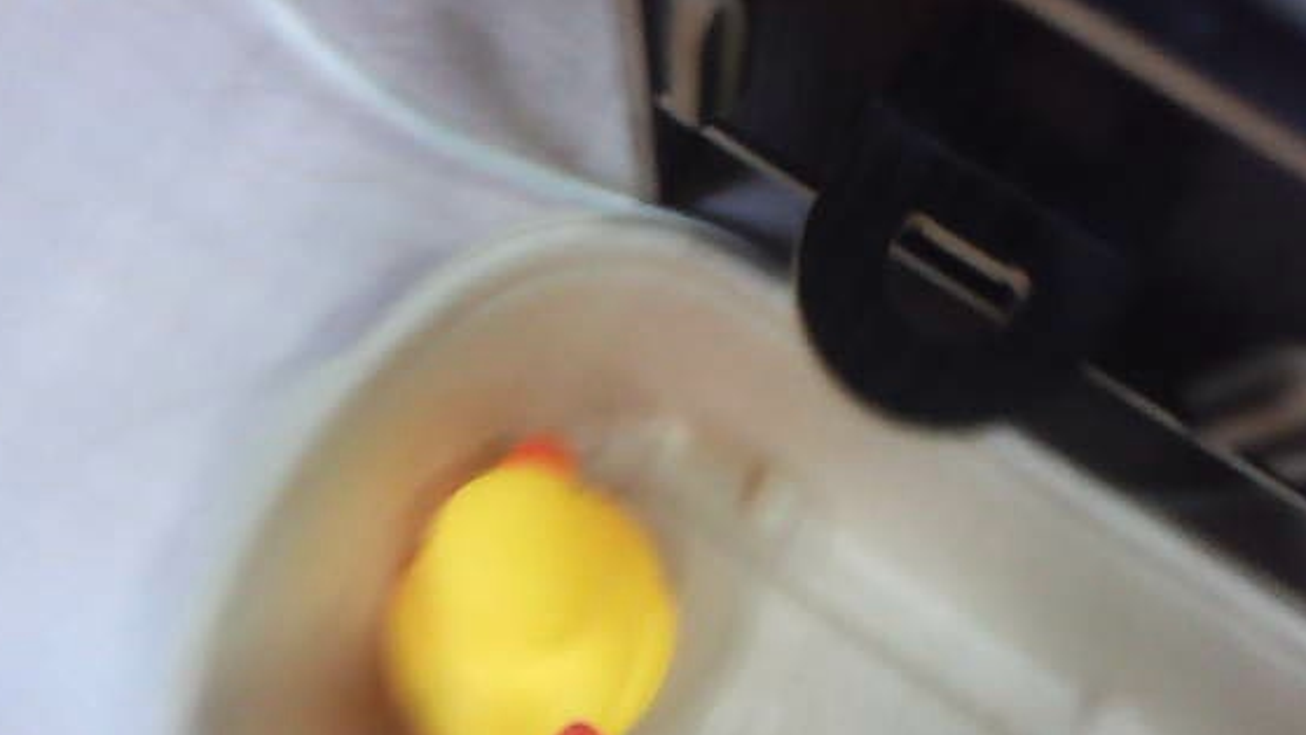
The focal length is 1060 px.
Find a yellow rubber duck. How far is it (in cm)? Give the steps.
Pixel: (532, 612)
Opposite edges: (403, 710), (647, 536)
Size in pixels = sqrt((647 - 403)^2 + (710 - 536)^2) = 300 px
Physical size: about 4.8 cm
Distance = focal length * physical size / size in pixels = 1060 * 4.8 / 300 = 17.0 cm
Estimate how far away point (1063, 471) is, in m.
0.150
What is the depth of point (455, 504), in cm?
15.7
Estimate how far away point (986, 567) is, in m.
0.183
